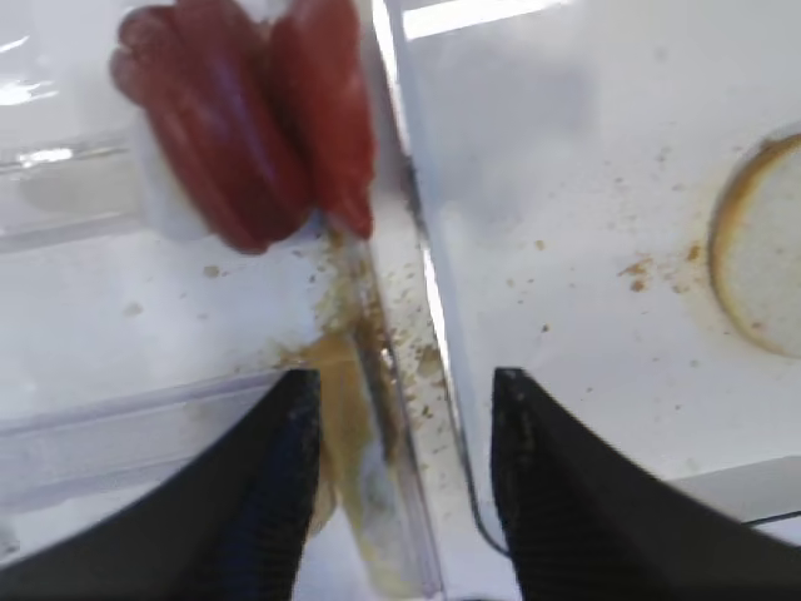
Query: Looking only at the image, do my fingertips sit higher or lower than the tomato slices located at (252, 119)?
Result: lower
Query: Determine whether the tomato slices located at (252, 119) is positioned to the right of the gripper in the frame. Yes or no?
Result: no
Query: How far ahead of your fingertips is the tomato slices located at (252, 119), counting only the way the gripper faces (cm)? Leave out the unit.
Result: 7.5
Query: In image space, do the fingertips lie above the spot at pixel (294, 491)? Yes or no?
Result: yes
